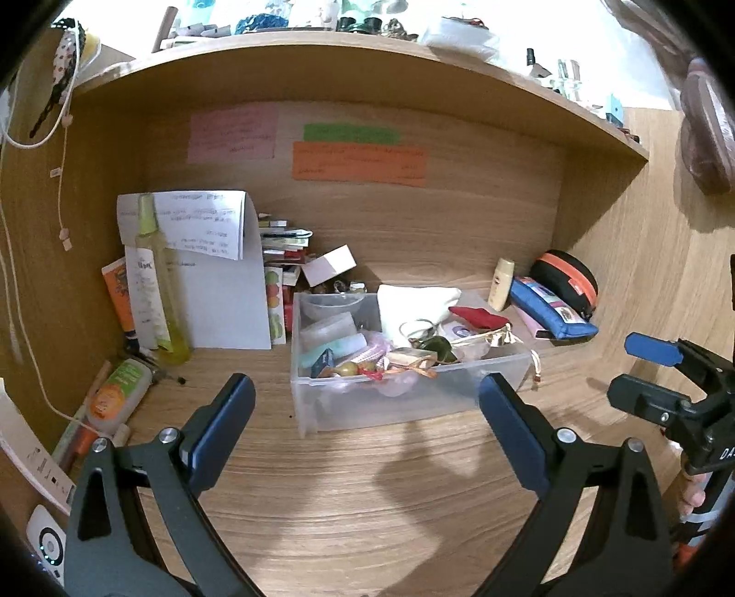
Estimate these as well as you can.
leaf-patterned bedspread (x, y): not in view
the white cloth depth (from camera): 32.6 cm
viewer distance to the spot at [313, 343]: 30.0 cm
